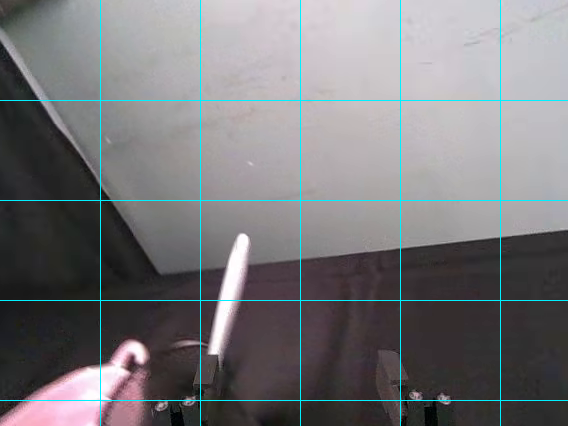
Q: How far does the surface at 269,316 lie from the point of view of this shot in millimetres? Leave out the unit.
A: 448
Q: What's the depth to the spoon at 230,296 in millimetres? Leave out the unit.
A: 238
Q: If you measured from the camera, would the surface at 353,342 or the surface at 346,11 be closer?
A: surface at 353,342
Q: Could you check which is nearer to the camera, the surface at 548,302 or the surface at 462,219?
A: surface at 548,302
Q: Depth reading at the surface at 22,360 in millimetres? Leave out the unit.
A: 546
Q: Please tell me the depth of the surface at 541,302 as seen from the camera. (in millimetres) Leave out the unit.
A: 333
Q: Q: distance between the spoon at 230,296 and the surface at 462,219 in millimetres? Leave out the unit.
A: 624
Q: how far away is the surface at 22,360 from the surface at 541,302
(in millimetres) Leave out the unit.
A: 645
